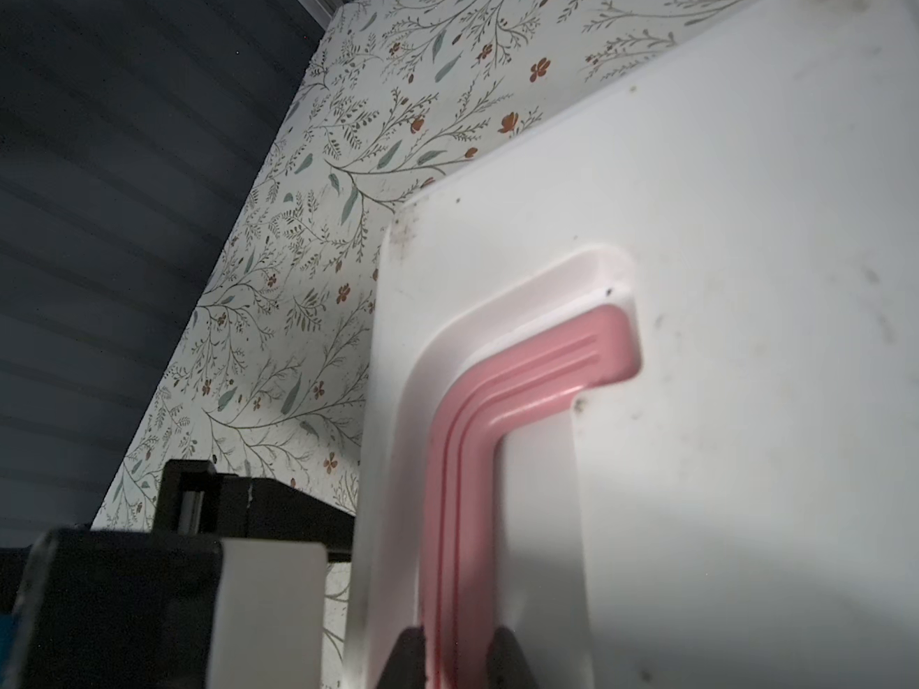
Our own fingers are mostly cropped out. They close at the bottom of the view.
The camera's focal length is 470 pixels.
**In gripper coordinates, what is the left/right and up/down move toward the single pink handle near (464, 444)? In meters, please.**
Move the gripper 0.003 m right and 0.026 m up.

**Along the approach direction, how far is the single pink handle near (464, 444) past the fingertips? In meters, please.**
Roughly 0.033 m ahead of the tips.

